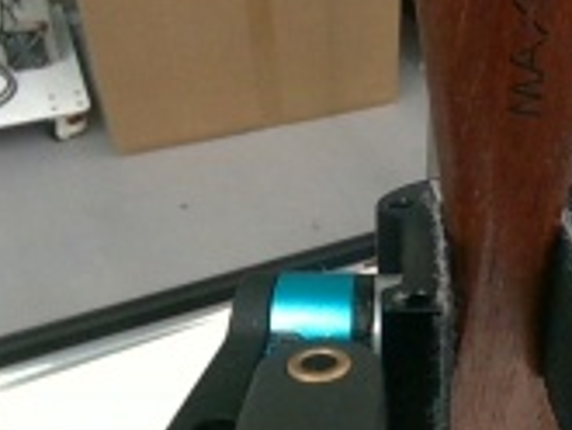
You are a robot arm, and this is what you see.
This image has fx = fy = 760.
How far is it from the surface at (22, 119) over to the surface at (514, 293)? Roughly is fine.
approx. 187 centimetres
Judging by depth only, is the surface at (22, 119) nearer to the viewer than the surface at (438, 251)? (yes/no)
no
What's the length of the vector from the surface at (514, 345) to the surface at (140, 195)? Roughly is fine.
approx. 164 centimetres
